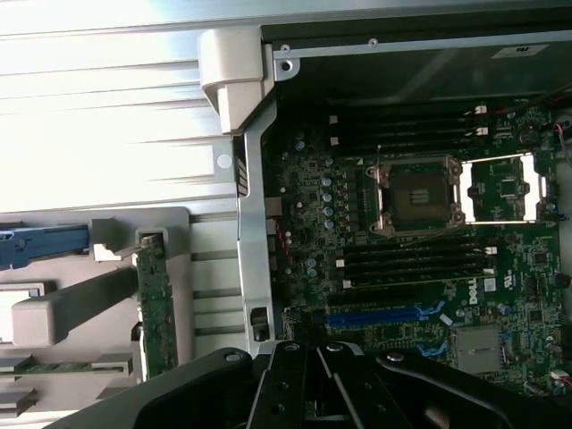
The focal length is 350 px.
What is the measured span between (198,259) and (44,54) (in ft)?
0.873

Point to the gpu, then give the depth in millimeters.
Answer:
(155, 303), 305 millimeters

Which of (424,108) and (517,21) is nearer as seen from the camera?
(517,21)

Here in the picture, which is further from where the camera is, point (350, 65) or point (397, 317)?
point (397, 317)

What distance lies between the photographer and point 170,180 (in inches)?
14.36

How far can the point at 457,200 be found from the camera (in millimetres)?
344

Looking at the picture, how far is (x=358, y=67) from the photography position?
23.3 cm

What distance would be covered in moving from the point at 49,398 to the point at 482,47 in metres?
0.499

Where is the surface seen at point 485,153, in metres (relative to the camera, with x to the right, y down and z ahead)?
(0.201, -0.066, 0.349)

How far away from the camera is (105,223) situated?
34.3 cm

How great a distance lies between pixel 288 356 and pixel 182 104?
1.051ft

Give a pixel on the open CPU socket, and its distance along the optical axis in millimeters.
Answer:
[420, 196], 347 millimeters

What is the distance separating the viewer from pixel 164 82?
0.360 metres

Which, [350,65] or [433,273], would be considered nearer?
[350,65]

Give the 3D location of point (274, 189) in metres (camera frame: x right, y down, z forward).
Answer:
(-0.010, -0.028, 0.345)

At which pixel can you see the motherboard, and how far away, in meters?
(500, 296), 0.354 meters

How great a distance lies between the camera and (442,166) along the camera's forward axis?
0.347 metres

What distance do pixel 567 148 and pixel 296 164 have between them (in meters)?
0.288

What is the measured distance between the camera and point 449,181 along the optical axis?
346mm

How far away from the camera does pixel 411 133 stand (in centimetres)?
34.5
